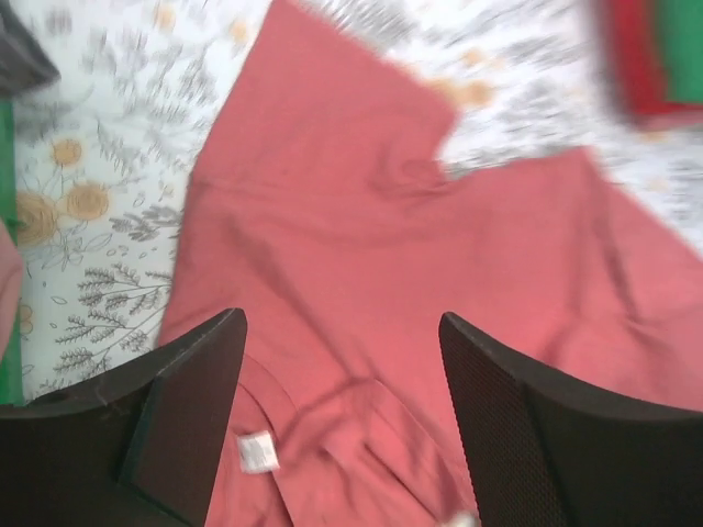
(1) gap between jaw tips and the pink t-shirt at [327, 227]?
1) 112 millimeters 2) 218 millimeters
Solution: 2
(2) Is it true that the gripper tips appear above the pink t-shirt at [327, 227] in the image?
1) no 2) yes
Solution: 1
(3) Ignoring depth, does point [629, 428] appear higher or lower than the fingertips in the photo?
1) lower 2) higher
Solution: 1
